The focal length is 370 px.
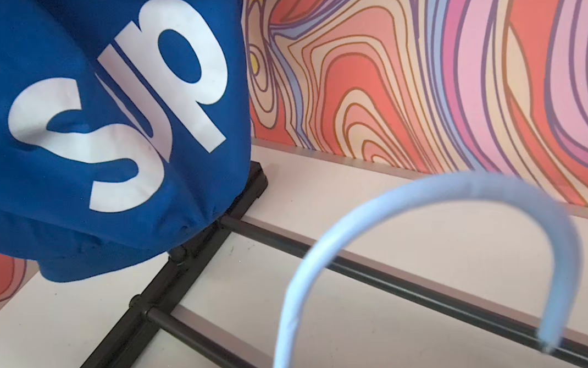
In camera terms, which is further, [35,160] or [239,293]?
[239,293]

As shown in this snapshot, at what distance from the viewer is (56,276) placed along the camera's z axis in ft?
1.11

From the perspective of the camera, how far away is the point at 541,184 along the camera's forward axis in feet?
1.68

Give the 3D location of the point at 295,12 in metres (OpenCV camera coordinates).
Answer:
(-0.001, -0.224, 0.557)

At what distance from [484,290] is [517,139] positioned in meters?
0.19

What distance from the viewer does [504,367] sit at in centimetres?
36.0

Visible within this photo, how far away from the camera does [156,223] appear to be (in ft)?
1.05

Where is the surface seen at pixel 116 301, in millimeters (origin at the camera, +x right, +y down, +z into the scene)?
(-260, 161, 509)

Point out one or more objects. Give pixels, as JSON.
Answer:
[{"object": "hanger", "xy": [421, 189]}]

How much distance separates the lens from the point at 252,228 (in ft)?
1.72

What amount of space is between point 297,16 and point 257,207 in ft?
0.87

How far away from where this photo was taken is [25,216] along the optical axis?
27.5 centimetres

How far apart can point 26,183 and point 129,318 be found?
0.784ft

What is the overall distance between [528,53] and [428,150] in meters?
0.17

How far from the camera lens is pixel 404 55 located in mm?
511

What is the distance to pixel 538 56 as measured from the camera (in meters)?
0.44

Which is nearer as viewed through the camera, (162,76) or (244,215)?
(162,76)

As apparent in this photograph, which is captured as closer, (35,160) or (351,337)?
(35,160)
